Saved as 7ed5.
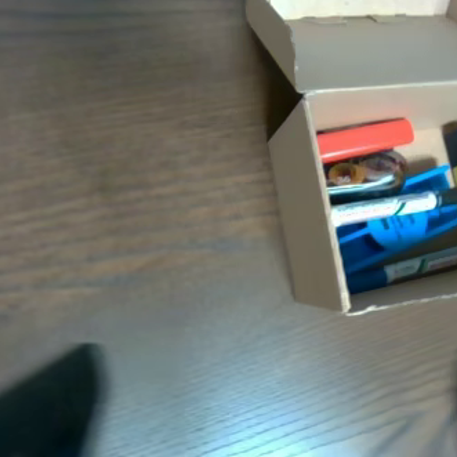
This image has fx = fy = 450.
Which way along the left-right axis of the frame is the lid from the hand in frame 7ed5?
right

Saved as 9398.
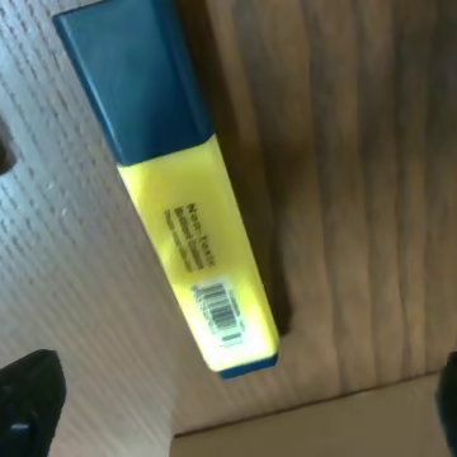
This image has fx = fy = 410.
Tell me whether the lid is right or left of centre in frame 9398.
left

